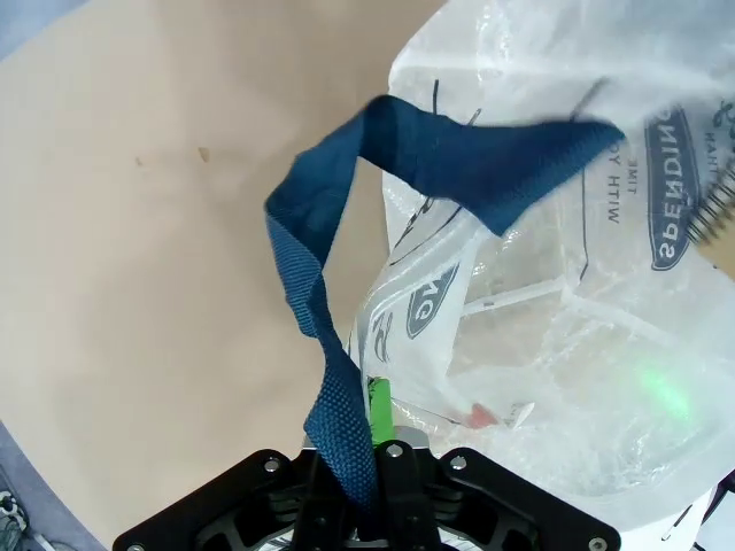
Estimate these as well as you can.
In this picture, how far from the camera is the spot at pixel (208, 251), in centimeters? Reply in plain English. In camera coordinates, the spot at pixel (208, 251) has a depth of 33.6 cm.
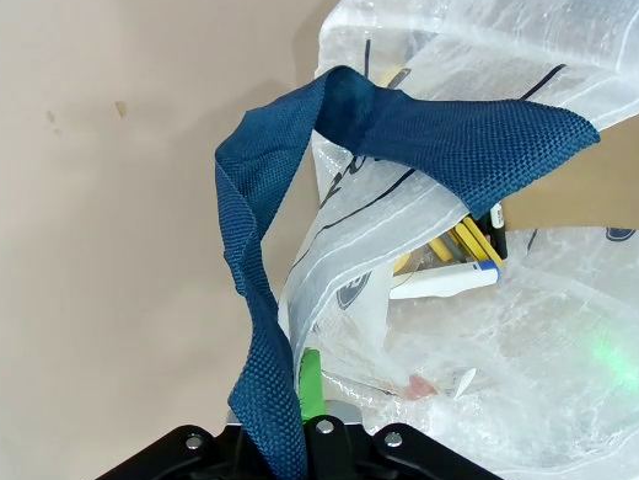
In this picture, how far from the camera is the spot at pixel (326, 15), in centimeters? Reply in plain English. In camera coordinates, the spot at pixel (326, 15) has a depth of 32.8 cm.
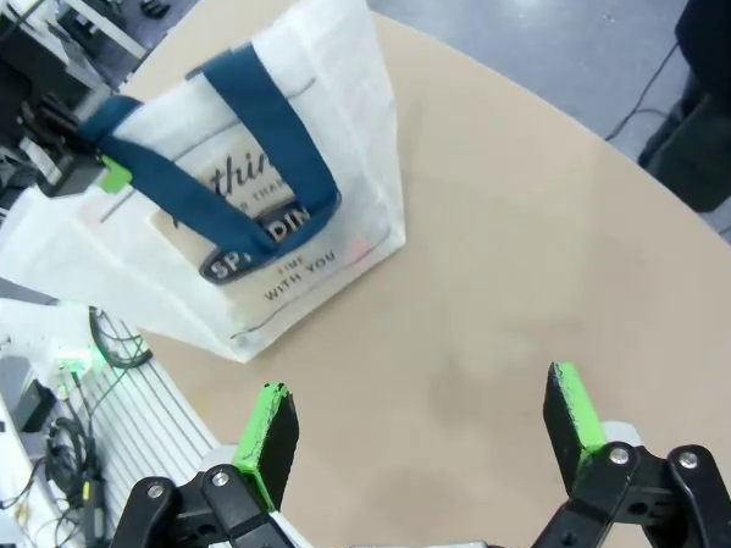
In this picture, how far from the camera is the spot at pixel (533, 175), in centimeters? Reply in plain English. In camera coordinates, the spot at pixel (533, 175) has a depth of 48.3 cm.
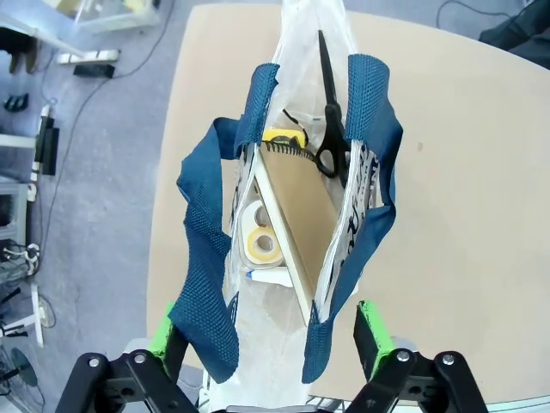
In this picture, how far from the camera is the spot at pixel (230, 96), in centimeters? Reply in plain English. In camera coordinates, the spot at pixel (230, 96) has a depth of 41.2 cm.
